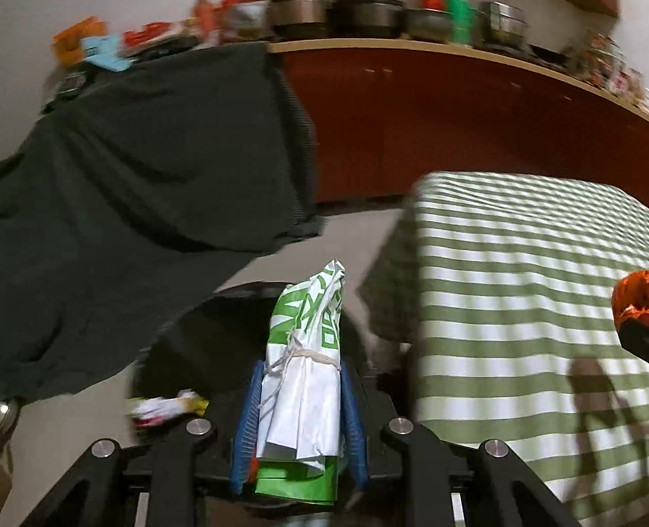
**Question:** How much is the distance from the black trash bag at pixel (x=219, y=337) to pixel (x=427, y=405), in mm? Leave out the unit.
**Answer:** 247

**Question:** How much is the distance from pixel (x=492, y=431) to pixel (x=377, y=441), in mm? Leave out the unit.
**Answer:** 116

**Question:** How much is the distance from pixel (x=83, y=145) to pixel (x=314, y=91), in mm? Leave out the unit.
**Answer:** 910

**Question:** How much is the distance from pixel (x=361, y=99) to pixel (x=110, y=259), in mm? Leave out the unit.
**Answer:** 1168

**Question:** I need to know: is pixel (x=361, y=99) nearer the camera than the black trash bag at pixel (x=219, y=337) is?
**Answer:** no

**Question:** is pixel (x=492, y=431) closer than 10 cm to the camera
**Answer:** no

